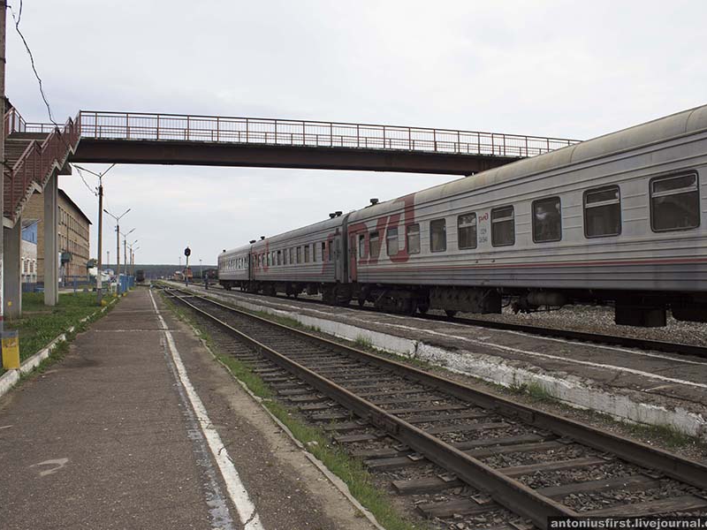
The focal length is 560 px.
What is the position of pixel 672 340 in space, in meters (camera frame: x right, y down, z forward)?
(6.35, 1.51, 11.39)

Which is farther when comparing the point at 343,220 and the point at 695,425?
the point at 343,220

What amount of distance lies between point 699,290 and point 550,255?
9.54 ft

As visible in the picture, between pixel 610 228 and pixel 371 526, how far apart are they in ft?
24.1

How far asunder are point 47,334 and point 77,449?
30.5 ft

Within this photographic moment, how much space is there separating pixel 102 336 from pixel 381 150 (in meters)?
16.4

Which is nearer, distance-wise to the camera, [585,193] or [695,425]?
[695,425]

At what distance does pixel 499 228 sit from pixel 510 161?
17800 millimetres

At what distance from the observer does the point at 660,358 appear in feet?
26.2

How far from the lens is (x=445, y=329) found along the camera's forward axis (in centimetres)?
1209

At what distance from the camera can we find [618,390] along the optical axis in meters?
6.09

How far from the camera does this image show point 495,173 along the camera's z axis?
475 inches

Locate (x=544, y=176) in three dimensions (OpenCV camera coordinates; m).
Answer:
(3.59, -1.67, 10.64)

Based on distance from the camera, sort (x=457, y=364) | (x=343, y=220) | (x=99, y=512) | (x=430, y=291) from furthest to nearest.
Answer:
(x=343, y=220), (x=430, y=291), (x=457, y=364), (x=99, y=512)

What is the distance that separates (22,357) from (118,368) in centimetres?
163

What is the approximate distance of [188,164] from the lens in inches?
1038

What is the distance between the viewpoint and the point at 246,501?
3.96 metres

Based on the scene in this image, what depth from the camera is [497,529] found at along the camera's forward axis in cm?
362

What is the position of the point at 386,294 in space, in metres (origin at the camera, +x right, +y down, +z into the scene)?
(1.06, 0.95, 18.09)

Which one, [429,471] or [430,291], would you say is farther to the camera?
[430,291]

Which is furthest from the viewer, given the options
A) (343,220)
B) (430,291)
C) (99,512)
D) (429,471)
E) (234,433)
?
(343,220)

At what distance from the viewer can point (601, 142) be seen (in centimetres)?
954

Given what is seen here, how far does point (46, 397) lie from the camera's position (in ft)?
24.3
